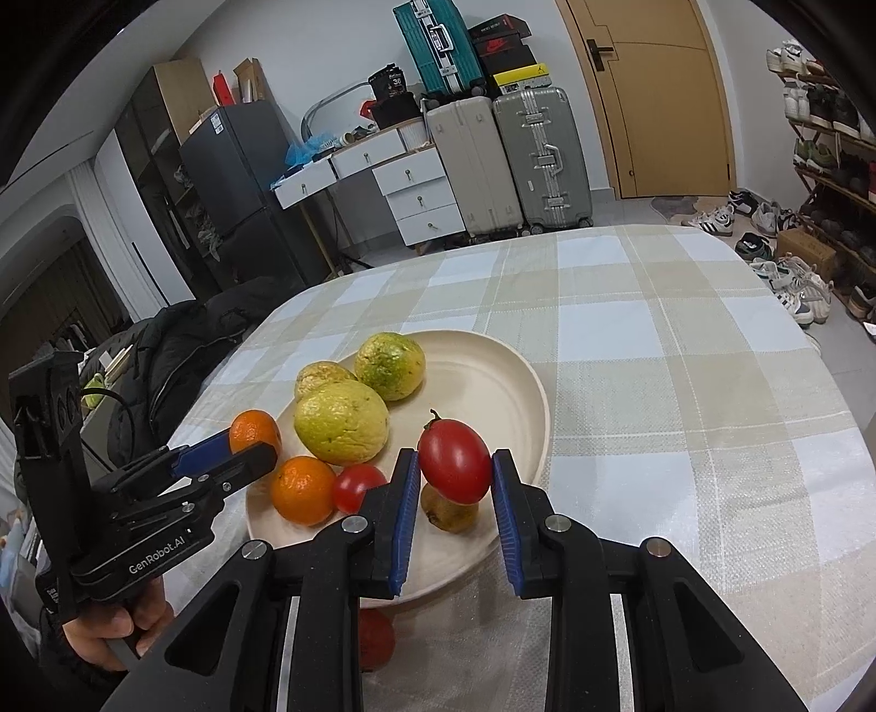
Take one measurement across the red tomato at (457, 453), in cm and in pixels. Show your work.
True size ≈ 2.8 cm
Edge pixels: (441, 494), (469, 426)
Size in the image = √((469 − 441)² + (494 − 426)²) = 74 px
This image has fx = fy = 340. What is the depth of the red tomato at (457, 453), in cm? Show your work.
Distance = focal length × true size / size in the image = 340 × 2.8 / 74 = 12.9 cm
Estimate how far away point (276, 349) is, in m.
0.41
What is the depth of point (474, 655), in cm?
10.9
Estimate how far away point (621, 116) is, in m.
1.36
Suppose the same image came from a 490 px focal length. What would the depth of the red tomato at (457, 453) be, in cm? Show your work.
Distance = focal length × true size / size in the image = 490 × 2.8 / 74 = 18.5 cm
